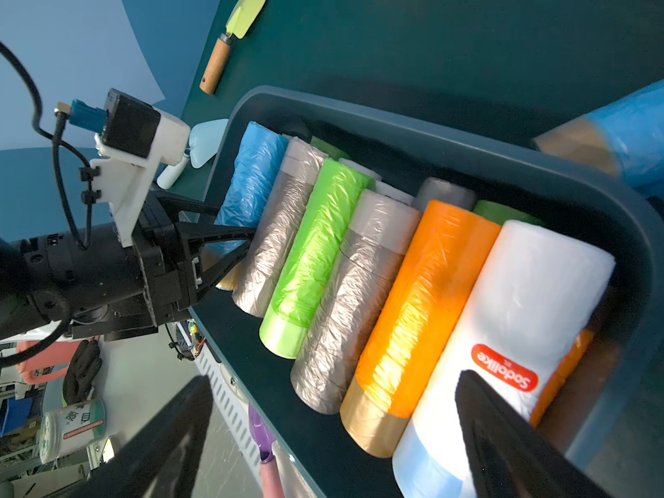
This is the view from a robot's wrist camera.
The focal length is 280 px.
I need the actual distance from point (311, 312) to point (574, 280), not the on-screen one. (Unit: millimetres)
About 155 mm
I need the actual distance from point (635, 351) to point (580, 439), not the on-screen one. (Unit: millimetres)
About 43 mm
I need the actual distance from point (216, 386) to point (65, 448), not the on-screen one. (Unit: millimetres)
About 433 mm
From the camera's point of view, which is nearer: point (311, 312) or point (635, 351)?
Point (635, 351)
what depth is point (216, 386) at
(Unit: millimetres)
About 392 mm
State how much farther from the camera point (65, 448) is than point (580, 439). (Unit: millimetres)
About 409 mm
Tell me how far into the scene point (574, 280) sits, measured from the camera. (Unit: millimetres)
About 125 mm
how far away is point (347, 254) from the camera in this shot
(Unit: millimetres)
About 193 mm
